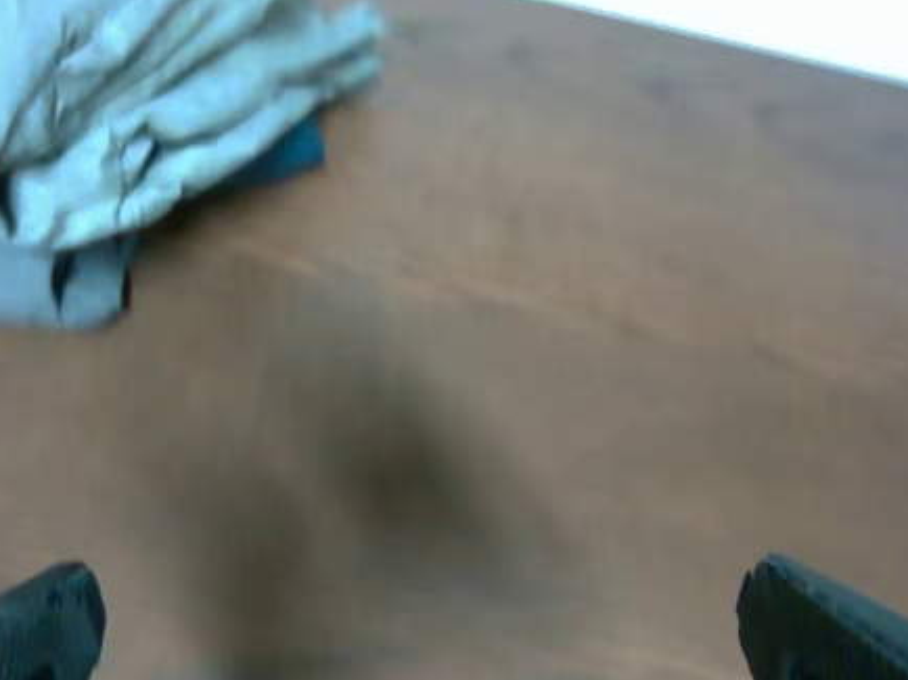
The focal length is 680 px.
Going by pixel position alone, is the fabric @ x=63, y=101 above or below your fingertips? In the picture, the fabric @ x=63, y=101 is above the fingertips.
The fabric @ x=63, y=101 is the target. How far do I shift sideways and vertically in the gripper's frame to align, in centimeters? The gripper should go 14.4 centimeters to the left and 4.5 centimeters up.
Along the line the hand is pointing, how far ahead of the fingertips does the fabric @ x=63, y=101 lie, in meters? 0.217 meters forward.
